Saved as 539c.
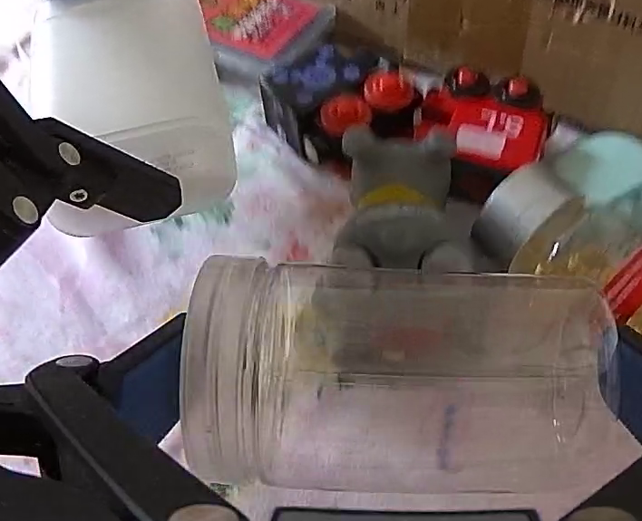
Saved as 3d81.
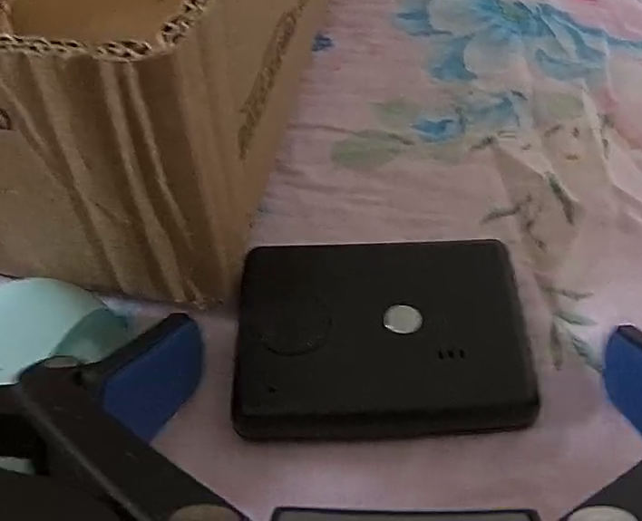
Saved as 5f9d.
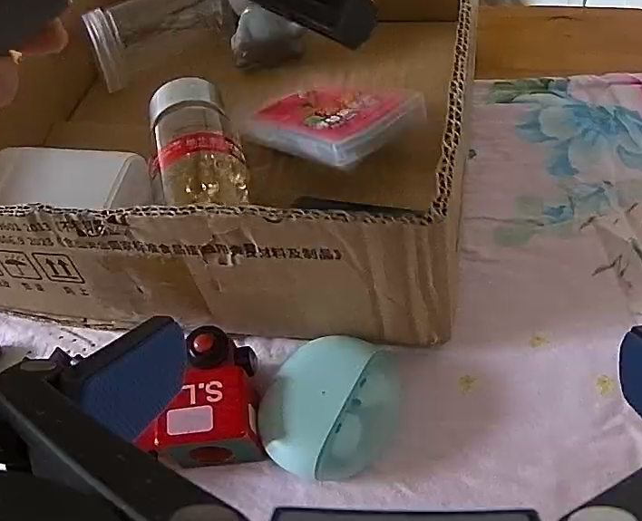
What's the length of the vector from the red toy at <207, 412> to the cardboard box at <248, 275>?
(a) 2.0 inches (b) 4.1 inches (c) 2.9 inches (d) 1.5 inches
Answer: a
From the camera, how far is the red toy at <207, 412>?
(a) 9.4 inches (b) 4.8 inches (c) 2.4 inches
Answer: a
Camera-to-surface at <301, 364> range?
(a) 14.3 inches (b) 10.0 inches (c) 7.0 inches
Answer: b
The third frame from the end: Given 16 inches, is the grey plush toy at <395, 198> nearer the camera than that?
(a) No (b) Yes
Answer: b
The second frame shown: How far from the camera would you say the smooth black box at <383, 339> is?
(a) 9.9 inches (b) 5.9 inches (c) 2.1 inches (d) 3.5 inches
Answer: b
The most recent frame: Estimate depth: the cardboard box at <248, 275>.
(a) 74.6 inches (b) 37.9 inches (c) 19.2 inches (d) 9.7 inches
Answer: d
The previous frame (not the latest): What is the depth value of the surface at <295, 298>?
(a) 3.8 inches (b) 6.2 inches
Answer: b
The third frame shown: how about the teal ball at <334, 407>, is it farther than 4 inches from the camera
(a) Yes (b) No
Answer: a
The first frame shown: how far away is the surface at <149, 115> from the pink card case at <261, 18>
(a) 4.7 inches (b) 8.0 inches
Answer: a
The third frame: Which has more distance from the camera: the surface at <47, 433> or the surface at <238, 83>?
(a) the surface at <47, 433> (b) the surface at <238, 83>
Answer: b
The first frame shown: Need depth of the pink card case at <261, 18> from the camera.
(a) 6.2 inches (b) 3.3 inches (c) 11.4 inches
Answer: c
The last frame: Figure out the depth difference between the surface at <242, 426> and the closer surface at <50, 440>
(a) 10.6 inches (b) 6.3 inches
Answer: b
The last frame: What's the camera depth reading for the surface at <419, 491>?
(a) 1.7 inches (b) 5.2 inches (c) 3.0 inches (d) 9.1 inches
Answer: d
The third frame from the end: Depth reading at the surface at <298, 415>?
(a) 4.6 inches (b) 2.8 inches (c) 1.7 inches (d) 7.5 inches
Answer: a
